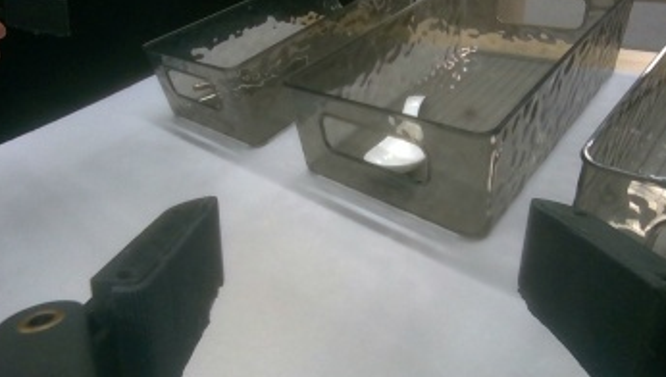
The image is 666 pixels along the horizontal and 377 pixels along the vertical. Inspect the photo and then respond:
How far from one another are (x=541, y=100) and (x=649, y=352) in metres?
0.205

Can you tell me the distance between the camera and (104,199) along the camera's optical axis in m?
0.356

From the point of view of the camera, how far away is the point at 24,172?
41.6 centimetres

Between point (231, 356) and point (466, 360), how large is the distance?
0.119 metres

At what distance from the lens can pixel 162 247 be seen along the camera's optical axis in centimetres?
7.2

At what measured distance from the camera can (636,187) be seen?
16.5cm

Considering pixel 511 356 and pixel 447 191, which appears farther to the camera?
pixel 447 191

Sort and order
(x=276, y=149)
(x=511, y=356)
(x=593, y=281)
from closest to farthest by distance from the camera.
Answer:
(x=593, y=281), (x=511, y=356), (x=276, y=149)

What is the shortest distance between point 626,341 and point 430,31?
38.3 centimetres

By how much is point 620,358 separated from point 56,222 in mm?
387

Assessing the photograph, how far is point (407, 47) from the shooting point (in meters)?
0.387

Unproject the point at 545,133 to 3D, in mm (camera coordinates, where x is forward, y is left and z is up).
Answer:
(272, -138, 36)

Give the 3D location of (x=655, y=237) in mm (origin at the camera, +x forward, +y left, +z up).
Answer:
(174, -135, -21)

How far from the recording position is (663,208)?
163 millimetres

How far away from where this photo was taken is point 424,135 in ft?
0.739

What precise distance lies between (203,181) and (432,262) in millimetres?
204

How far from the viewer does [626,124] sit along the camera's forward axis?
0.222m

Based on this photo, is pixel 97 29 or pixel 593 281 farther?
pixel 97 29

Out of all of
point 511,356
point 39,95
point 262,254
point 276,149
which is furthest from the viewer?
point 39,95

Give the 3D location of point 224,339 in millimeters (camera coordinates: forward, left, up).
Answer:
(228, 60, -83)

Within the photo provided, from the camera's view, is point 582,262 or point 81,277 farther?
point 81,277

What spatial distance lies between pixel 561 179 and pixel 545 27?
19.5 cm

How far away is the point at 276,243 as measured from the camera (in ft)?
0.916
